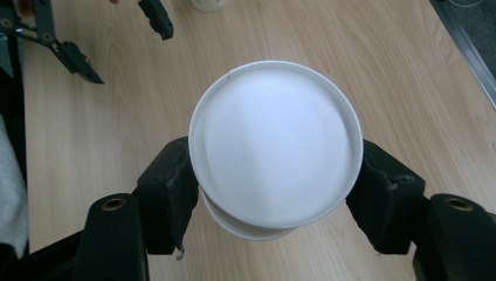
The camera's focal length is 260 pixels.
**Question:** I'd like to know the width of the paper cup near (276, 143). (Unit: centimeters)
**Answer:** Best guess: 5.3 cm.

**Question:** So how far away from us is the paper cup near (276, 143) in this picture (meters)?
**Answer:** Depth: 0.082 m.

